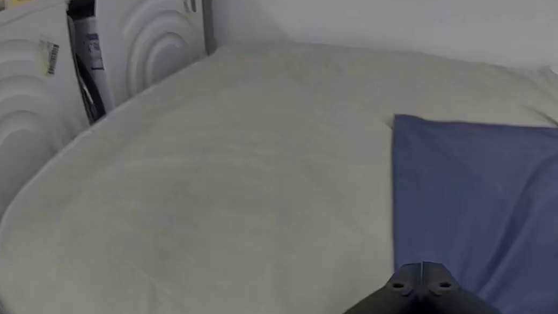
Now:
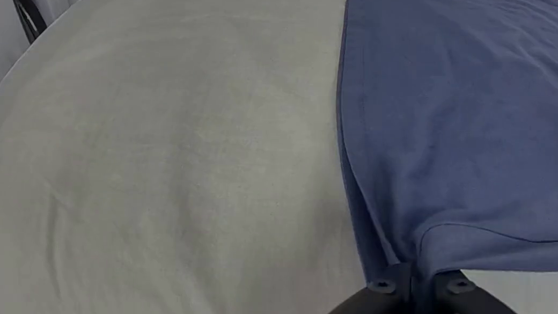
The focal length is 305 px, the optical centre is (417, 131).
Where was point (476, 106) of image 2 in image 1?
[492, 244]
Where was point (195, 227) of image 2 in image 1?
out of view
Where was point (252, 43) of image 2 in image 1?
[322, 185]
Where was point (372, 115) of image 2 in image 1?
[420, 253]
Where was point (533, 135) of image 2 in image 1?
[533, 264]
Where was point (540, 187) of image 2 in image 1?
[535, 301]
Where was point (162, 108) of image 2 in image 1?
[255, 232]
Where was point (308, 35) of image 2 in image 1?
[365, 182]
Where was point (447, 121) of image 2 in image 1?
[472, 257]
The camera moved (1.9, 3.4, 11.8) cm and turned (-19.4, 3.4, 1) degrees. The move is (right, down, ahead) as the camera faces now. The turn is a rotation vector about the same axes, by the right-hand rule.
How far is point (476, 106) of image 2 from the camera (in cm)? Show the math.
Same point in image 1: (492, 244)
Lens distortion: too large to triangulate
Depth by eye ≈ 26.1 cm
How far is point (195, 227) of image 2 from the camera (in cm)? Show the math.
Same point in image 1: out of view, so can't triangulate
Depth by eye ≈ 16.2 cm
